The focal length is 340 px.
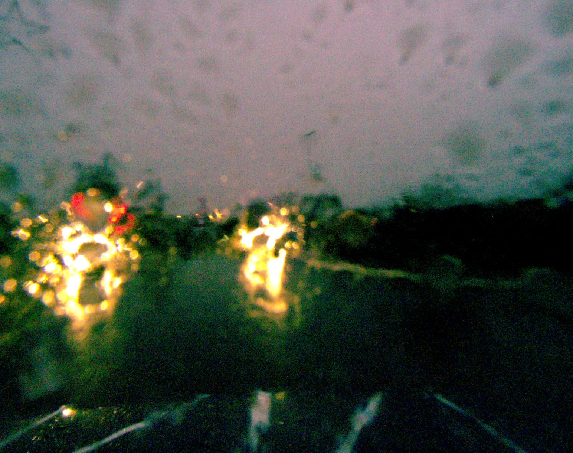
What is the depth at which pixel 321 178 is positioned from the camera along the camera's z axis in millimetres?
28048

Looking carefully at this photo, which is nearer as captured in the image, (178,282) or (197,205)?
(178,282)

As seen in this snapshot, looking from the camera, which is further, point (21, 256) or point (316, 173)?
point (316, 173)

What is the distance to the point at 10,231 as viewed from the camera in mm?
10228

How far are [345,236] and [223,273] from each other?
4.75 metres

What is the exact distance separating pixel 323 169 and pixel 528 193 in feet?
60.8

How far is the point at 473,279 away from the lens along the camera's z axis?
26.8ft

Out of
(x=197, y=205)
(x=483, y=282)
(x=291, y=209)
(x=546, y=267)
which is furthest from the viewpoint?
(x=197, y=205)

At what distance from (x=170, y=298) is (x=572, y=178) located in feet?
307

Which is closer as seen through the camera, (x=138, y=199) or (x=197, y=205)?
(x=138, y=199)

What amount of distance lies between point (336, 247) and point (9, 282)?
10571 millimetres

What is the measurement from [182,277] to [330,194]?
49.6 metres

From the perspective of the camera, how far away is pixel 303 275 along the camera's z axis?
10.1 m

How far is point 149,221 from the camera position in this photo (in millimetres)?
26796

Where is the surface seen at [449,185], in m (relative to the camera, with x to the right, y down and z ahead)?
(3.84, -0.99, 8.30)

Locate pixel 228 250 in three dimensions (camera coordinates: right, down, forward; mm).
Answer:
(-4518, 1763, 25519)

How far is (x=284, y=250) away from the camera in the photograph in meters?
17.1

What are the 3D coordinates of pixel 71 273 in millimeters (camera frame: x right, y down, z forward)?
(-8343, 1782, 12553)

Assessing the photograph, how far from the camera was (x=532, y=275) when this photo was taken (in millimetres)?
7604

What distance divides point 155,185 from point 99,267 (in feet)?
49.7

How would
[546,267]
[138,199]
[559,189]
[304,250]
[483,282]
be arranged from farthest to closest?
1. [138,199]
2. [304,250]
3. [559,189]
4. [546,267]
5. [483,282]

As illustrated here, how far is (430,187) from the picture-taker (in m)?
8.46

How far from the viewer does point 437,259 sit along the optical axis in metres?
9.34
